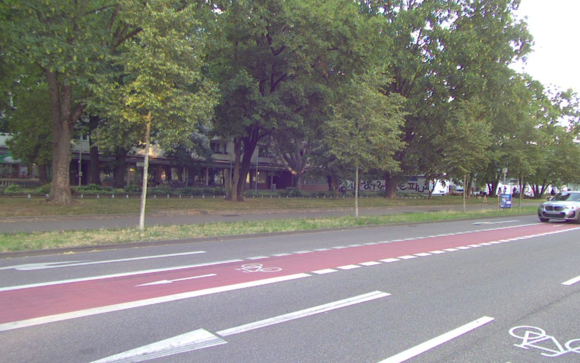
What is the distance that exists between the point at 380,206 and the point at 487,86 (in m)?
10.9

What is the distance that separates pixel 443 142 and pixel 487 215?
705 centimetres

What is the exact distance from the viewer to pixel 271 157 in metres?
67.4

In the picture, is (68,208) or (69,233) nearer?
(69,233)

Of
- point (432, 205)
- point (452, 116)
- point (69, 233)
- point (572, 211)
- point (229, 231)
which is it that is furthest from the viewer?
point (432, 205)

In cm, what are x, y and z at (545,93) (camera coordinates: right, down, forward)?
(3110, -1037, 5423)

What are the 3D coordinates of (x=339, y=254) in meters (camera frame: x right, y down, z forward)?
(1.10, 1.58, 9.72)

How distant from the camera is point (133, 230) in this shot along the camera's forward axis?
12.5 meters

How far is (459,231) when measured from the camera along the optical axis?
15.5 m

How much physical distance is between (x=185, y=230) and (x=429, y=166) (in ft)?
91.7

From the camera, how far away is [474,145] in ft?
84.8

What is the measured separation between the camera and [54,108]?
17424 mm

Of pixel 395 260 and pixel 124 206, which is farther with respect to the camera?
pixel 124 206

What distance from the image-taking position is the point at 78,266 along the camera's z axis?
7.70 meters

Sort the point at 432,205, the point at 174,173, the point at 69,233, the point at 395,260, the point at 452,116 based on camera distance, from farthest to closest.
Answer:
1. the point at 174,173
2. the point at 432,205
3. the point at 452,116
4. the point at 69,233
5. the point at 395,260

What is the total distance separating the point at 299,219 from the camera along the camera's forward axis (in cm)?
1744

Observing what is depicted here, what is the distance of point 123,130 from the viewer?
39.4 feet

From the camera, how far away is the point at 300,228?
1473 centimetres

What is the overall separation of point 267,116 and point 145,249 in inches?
366

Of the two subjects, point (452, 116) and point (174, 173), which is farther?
point (174, 173)

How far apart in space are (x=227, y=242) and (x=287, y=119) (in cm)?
803

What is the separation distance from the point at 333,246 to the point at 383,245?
1.47 meters

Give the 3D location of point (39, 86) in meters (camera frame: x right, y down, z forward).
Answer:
(-13.49, -4.93, 22.11)
